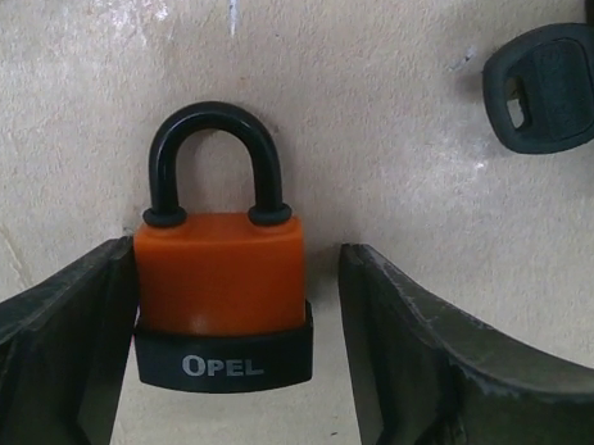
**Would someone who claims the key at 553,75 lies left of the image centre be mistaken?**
yes

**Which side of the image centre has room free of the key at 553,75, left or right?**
left

